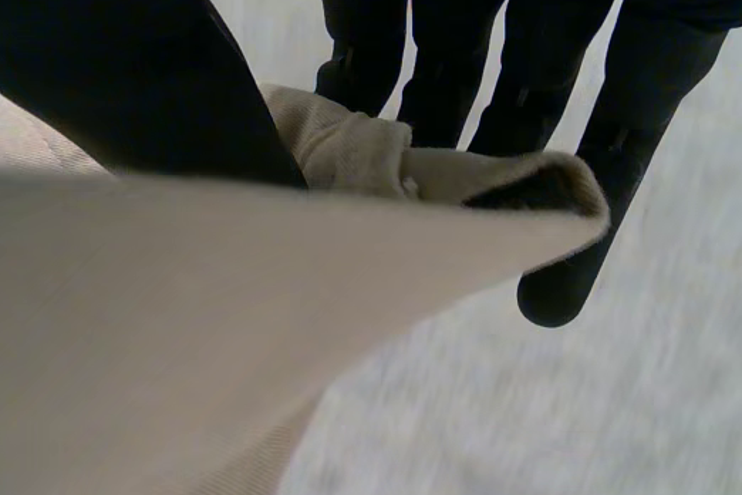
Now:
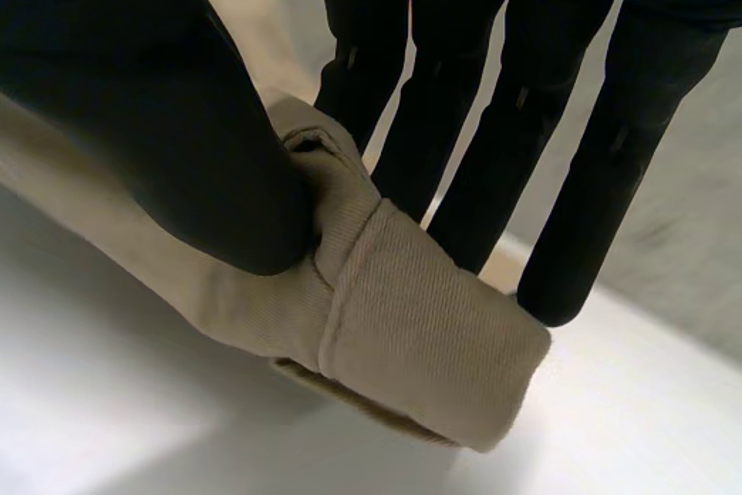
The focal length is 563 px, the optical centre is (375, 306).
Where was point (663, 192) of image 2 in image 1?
[335, 441]
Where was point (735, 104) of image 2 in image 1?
[389, 371]
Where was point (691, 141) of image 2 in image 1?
[357, 398]
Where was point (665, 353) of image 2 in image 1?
out of view
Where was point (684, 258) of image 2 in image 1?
out of view
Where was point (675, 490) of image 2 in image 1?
out of view
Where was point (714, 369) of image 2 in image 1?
out of view
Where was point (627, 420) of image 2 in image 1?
out of view
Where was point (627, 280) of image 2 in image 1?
out of view
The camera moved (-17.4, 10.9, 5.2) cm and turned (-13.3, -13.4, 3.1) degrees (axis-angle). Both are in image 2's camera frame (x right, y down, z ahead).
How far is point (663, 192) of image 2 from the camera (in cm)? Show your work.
Same point in image 1: (335, 441)
Lens distortion: small
Without the rotation = (335, 441) rotated by (13.3, 13.4, -3.1) degrees = (471, 306)
Parallax in x = 471 - 663 = -192 px
Pixels from centre = 471 - 375 = 96 px
Depth = (focal length * move right - pixels from centre * move ahead) / parallax = (563 * (-17.4) - 96 * 5.2) / (-192) = (-9796.2 - 499.2) / (-192) = -10295.4 / (-192) = 53.6 cm
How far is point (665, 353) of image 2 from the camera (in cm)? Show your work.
Same point in image 1: out of view, so can't triangulate
Depth by eye ~ 51.0 cm
